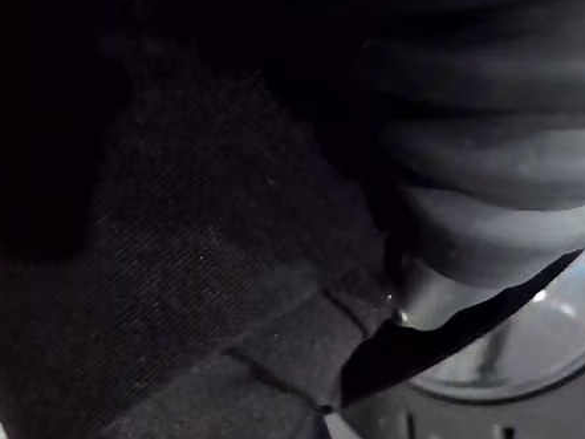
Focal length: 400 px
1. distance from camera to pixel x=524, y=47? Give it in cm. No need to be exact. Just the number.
5
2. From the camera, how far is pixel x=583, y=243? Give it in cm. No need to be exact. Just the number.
7
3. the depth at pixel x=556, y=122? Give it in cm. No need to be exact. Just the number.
5
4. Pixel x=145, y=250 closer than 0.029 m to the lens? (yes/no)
no
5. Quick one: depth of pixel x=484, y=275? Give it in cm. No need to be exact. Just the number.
8
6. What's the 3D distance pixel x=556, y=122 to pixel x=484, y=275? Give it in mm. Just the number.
35
